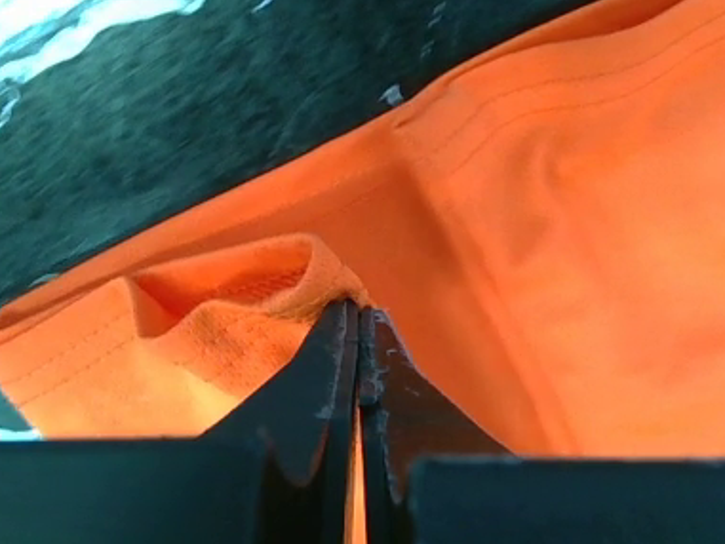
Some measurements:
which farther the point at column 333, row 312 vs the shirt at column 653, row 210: The shirt at column 653, row 210
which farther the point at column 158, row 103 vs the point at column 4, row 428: The point at column 4, row 428
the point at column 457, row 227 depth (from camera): 0.183 metres
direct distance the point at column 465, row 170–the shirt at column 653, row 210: 0.049 metres
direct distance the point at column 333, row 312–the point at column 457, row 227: 0.051 metres
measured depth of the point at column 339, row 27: 0.171 metres
